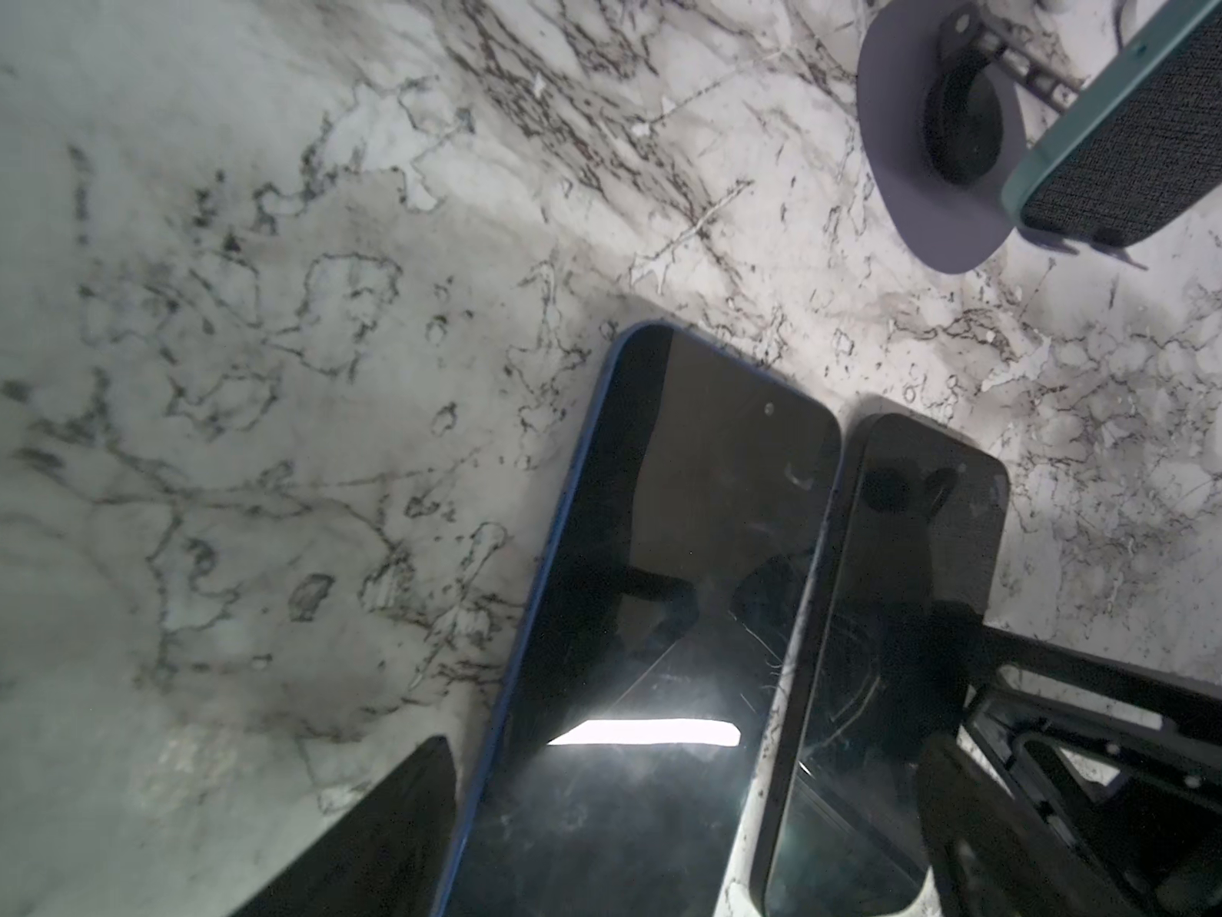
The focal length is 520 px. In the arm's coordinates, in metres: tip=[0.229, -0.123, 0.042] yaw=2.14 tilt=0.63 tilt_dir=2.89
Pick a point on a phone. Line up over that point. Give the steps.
Phone: pixel (602, 812)
Going straight down, the gripper lands at: (620, 703)
Error right in the image: about -0.004 m
Error up in the image: about -0.023 m
Image right, in the arm's axes = (cos(yaw), sin(yaw)) = (cos(2.14), sin(2.14)) = (-0.539, 0.842)
Image up, in the arm's axes = (-sin(yaw), cos(yaw)) = (-0.842, -0.539)
Move = error right * image right + error up * image up = -0.004 * (-0.539, 0.842) + (-0.023) * (-0.842, -0.539) = (0.022, 0.009) m
New position = tip + move = (0.229, -0.123) + (0.022, 0.009) = (0.251, -0.114) m
Length of the move = sqrt(0.022^2 + 0.009^2) = 0.024 m
Lined up before the move (within 0.02 m)? 0.024 >= 0.02, so no
